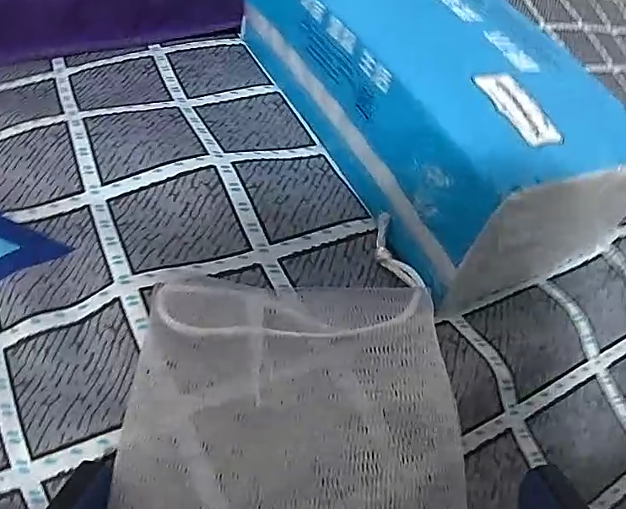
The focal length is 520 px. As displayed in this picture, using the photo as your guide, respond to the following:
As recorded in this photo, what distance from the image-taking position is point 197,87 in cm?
19.8

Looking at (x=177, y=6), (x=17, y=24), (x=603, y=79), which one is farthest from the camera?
(x=603, y=79)

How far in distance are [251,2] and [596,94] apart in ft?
0.451

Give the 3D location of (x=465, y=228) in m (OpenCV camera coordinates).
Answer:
(0.038, -0.007, 0.126)

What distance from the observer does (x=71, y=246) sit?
5.58 inches

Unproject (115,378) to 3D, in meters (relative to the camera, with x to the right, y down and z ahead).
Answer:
(-0.049, 0.030, 0.119)

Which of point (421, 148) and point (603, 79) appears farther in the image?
point (603, 79)

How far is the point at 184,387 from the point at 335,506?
1.81 inches

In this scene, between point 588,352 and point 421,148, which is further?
point 588,352

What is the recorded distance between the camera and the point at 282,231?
0.160 m

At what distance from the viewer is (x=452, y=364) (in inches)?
5.47

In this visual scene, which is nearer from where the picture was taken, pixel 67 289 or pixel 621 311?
pixel 67 289

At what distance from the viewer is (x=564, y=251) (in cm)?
15.8

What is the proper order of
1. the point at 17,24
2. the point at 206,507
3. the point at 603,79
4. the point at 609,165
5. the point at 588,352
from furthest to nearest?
the point at 603,79 > the point at 17,24 > the point at 588,352 > the point at 609,165 > the point at 206,507

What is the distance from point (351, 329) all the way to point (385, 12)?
9.8cm

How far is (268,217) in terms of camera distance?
16.2 cm

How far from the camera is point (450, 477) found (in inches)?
4.77

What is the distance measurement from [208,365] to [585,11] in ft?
1.271

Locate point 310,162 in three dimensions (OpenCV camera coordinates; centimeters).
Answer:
(-0.1, -3.3, 18.2)

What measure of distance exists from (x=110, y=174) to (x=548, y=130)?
0.132 m

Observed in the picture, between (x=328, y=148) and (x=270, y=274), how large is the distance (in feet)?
0.186

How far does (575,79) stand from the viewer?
147 mm

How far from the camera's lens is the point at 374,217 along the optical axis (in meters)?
0.168
